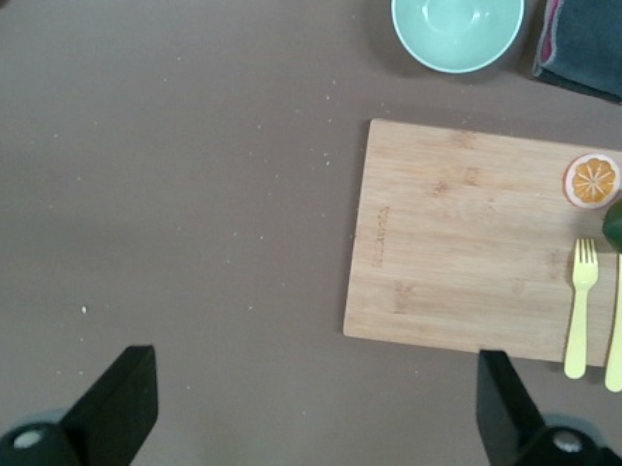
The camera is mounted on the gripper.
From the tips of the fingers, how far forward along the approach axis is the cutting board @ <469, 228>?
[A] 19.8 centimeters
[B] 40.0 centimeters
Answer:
B
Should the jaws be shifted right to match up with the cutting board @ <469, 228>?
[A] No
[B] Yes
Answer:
B
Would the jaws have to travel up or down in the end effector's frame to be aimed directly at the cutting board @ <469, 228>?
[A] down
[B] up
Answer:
A
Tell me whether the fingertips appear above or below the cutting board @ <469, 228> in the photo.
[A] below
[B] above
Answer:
A
